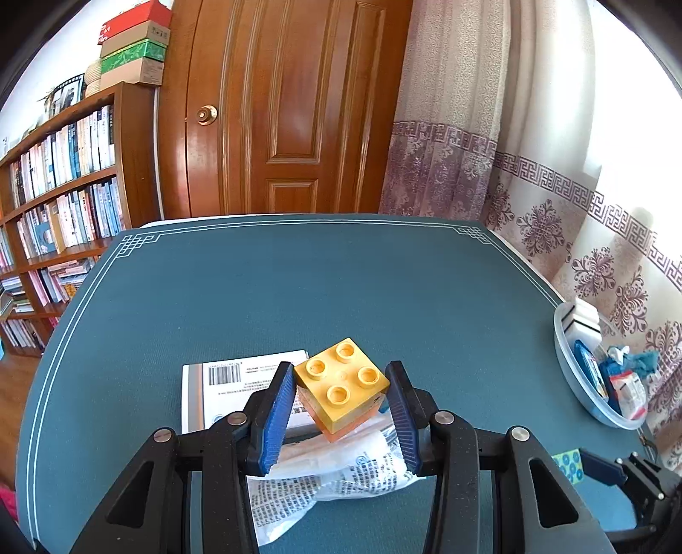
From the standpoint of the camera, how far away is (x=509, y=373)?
0.757 feet

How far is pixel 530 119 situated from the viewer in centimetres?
34.7

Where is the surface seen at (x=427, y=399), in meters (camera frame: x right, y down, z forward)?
(0.031, 0.037, 0.089)

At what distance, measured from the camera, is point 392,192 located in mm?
745

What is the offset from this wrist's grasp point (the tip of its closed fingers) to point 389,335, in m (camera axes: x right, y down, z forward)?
(0.047, 0.001, 0.126)

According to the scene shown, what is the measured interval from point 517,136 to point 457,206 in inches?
9.63

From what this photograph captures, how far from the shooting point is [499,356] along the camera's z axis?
9.79 inches

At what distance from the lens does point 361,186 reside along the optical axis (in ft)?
3.057

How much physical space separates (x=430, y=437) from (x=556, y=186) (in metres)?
0.628

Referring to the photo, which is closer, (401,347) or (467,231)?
(401,347)

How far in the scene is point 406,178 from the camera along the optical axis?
64.2 centimetres

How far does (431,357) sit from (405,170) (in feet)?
1.897

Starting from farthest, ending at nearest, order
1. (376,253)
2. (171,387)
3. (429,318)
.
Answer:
(376,253) → (429,318) → (171,387)

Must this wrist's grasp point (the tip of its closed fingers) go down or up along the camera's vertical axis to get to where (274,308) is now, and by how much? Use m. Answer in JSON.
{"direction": "up", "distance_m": 0.025}

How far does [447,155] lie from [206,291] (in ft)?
1.805

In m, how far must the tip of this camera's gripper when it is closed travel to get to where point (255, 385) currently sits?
0.081

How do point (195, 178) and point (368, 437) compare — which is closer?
point (368, 437)

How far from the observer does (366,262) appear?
13.86 inches

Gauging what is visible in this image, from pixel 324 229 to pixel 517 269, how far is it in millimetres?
358

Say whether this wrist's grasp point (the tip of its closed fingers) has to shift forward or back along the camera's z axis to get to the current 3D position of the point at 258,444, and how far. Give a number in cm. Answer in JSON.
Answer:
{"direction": "back", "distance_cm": 6.1}

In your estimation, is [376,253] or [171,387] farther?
[376,253]

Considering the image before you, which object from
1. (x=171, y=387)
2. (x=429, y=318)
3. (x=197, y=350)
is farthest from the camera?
(x=429, y=318)

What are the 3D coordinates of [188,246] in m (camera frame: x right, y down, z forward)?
(-0.229, -0.078, 0.335)

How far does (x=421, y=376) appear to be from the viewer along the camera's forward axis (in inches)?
8.77

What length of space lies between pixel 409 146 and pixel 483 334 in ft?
1.819

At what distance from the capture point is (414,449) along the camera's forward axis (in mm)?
71

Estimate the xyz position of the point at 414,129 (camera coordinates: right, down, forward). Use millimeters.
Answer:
(187, -448, 566)
